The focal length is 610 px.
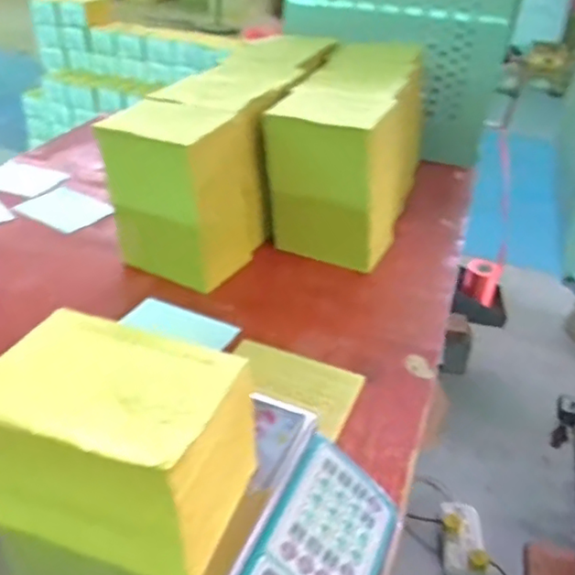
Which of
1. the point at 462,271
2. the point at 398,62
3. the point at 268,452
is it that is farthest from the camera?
the point at 462,271

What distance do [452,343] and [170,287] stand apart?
1242 millimetres

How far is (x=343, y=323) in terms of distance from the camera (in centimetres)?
83.9

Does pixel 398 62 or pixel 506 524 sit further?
pixel 506 524

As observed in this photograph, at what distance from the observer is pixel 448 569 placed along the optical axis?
145.0cm

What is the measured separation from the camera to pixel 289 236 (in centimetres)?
94.6

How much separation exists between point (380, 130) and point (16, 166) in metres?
0.724

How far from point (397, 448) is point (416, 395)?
96 mm

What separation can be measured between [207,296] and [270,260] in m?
0.138

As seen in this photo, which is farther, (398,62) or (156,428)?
(398,62)

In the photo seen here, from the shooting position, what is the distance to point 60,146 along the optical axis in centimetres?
122.7

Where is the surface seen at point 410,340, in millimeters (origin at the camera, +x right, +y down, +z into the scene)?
(162, 69, 800)

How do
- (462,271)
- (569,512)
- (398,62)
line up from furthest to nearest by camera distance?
(462,271) → (569,512) → (398,62)

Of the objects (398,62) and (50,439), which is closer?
(50,439)

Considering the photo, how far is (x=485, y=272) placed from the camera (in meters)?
1.971

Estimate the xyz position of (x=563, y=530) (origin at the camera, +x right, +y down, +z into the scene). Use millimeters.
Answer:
(712, 627, 1569)

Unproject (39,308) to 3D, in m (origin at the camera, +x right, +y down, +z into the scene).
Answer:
(-0.335, 0.028, 0.824)

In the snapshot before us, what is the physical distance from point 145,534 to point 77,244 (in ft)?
2.144

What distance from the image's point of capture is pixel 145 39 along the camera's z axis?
8.772 feet

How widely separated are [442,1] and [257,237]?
62.7cm

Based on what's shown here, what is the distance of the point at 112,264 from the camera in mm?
909

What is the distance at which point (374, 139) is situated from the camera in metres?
0.815

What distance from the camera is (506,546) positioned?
1.599 meters
